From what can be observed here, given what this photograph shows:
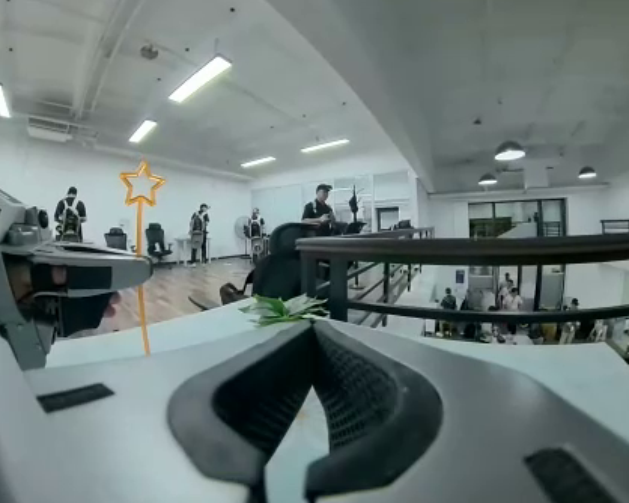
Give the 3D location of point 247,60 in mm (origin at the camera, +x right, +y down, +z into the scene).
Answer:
(-1035, -2785, 2573)

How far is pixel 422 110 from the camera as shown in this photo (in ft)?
10.797

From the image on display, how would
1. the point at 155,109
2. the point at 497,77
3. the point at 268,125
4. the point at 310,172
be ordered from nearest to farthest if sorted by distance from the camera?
the point at 497,77 → the point at 155,109 → the point at 268,125 → the point at 310,172

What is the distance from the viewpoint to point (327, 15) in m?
0.812

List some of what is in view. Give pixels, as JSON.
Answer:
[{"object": "star stick", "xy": [143, 187]}]

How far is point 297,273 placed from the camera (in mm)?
1151

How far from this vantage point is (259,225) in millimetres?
4857

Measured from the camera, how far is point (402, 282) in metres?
2.813

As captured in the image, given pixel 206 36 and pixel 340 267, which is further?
pixel 206 36

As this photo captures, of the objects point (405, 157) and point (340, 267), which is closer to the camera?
point (340, 267)

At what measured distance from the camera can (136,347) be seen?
1.601ft

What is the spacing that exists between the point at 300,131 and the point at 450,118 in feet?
10.917

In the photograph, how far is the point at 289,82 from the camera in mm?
3152

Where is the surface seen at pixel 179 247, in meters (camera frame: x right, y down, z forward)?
(-3.326, -0.009, 5.193)

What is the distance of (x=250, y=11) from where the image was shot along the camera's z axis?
1718mm

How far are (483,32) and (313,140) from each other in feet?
14.005

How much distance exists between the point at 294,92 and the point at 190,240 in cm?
405.8

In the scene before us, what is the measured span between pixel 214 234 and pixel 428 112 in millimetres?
5847
